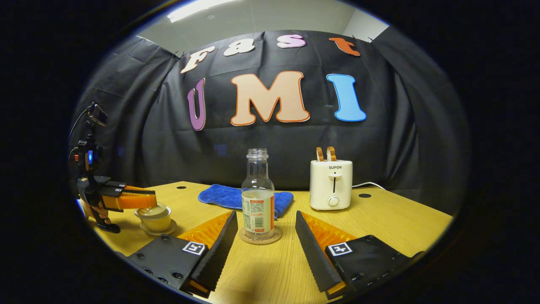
Question: Answer up or down. In the frame, which way is the round coaster near 257,242 from the bottle? Format: JSON
Answer: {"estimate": "down"}

Question: Does the bottle measure less than 20 mm in width? Format: JSON
Answer: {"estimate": false}

